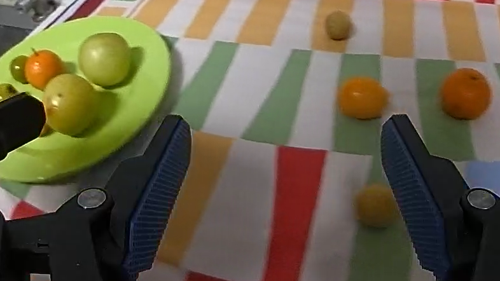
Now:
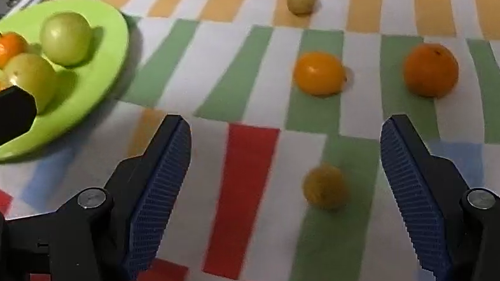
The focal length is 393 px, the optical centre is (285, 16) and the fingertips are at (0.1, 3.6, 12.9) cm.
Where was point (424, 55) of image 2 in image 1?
[459, 80]
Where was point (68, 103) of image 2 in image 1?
[111, 125]
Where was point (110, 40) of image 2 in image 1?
[150, 61]
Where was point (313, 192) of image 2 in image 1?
[362, 212]
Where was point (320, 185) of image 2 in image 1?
[369, 205]
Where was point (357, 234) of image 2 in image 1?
[403, 250]
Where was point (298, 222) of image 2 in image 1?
[348, 241]
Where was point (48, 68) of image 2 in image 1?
[89, 89]
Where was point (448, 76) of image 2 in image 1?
[482, 99]
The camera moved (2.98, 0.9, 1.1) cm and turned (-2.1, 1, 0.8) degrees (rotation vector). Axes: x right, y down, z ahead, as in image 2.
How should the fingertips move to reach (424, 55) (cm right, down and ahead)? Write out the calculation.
Same point in image 1: (459, 80)
Lens distortion: too large to triangulate
Depth ≈ 27.0 cm
Right of the camera ≈ 10.0 cm
Down from the camera ≈ 2.9 cm
From the fingertips = (right, down, depth) - fingertips = (10.0, 2.9, 27.0) - (0.1, 3.6, 12.9) = (9.9, -0.7, 14.1) cm
Between the fingers? no
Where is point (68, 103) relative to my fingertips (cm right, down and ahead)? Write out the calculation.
Same point in image 1: (111, 125)
Lens distortion: too large to triangulate
Depth ≈ 27.2 cm
Right of the camera ≈ -17.2 cm
Down from the camera ≈ 7.0 cm
From the fingertips = (right, down, depth) - fingertips = (-17.2, 7.0, 27.2) - (0.1, 3.6, 12.9) = (-17.3, 3.4, 14.3) cm
Between the fingers? no
